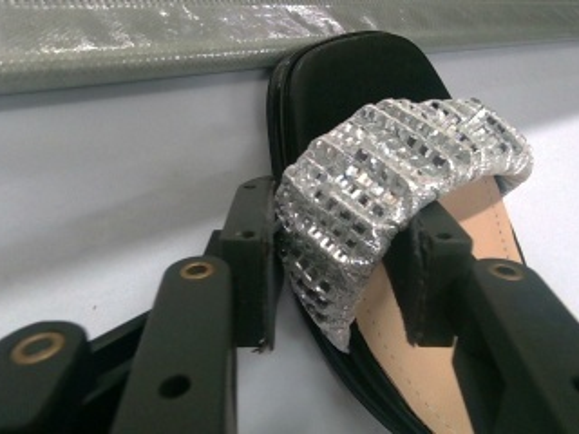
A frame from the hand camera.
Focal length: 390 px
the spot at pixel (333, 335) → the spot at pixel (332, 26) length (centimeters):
12.4
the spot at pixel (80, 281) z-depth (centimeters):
9.7
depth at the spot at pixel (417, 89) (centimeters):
15.3
